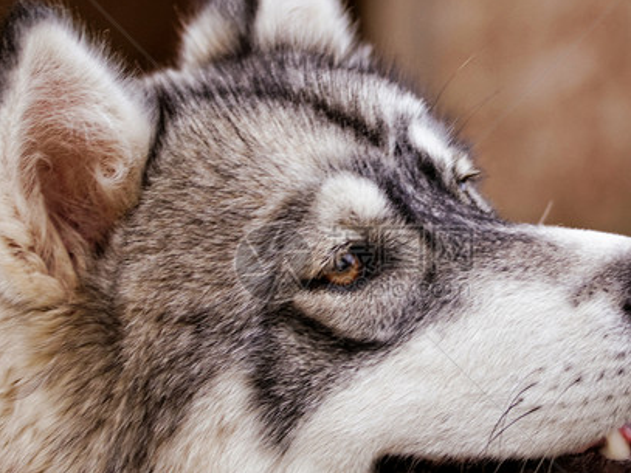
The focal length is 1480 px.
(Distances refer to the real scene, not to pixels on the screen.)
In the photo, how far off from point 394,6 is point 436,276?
4649 millimetres

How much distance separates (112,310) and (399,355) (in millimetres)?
520

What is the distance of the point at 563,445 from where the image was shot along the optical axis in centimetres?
255

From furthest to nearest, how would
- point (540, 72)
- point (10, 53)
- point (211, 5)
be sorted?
point (540, 72)
point (211, 5)
point (10, 53)

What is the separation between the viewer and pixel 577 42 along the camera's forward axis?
7315 mm

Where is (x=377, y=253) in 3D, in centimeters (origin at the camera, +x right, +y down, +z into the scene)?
(11, 3, 268)

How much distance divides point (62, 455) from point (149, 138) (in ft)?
1.95

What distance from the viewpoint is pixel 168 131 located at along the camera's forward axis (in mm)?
2812

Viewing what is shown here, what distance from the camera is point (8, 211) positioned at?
8.37 ft

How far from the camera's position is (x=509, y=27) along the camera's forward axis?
732cm

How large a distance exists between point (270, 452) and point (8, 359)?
50cm

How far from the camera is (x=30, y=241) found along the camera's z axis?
2595 millimetres

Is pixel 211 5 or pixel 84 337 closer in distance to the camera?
pixel 84 337

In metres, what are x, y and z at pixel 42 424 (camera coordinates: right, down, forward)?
(-0.49, 0.33, 2.64)

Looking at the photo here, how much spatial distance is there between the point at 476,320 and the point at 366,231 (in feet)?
0.85

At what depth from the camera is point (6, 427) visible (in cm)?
267

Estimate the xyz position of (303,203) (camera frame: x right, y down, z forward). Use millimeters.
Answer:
(-22, -59, 2695)

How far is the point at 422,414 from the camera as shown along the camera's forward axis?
2551 millimetres

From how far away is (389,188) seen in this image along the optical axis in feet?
9.04

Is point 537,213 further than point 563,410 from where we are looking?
Yes

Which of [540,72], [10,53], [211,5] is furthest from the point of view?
[540,72]

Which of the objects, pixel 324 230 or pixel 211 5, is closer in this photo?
pixel 324 230

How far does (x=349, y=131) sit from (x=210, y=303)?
46 cm
